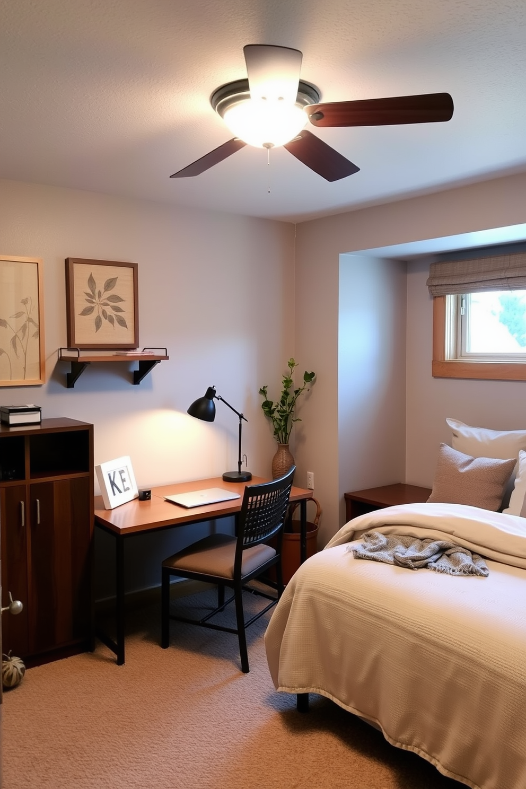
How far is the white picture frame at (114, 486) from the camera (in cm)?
325.4
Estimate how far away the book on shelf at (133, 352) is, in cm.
331.4
